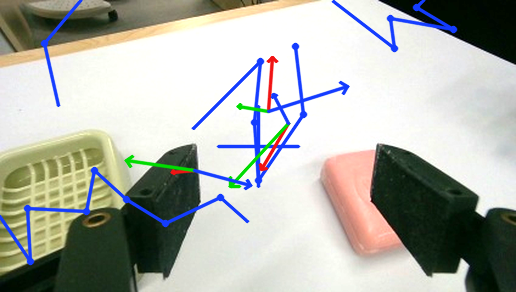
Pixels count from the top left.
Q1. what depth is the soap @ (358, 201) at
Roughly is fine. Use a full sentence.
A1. The soap @ (358, 201) is at a depth of 189 millimetres.

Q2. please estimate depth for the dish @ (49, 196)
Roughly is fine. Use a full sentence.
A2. The distance from the camera to the dish @ (49, 196) is 188 millimetres.

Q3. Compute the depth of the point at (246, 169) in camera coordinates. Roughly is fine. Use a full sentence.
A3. In this image, the depth of the point at (246, 169) is roughly 235 millimetres.

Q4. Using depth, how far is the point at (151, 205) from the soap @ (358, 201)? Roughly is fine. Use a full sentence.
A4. The 3D distance between the point at (151, 205) and the soap @ (358, 201) comes to 160 millimetres.

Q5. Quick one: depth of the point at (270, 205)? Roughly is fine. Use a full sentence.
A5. From the viewpoint of this photo, the point at (270, 205) is 213 millimetres away.

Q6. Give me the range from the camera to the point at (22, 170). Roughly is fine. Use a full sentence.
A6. The scene depth at the point at (22, 170) is 196 millimetres.

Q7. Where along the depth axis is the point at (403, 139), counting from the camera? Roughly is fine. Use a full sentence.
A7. The z-distance from the camera to the point at (403, 139) is 272 millimetres.

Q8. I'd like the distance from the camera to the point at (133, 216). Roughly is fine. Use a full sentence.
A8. The scene depth at the point at (133, 216) is 67 millimetres.

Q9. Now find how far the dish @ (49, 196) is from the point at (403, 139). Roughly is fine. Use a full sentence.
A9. A string stretched from the point at (403, 139) to the dish @ (49, 196) would measure 315 millimetres.

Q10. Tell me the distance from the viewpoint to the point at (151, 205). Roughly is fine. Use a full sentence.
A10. The point at (151, 205) is at a depth of 66 millimetres.

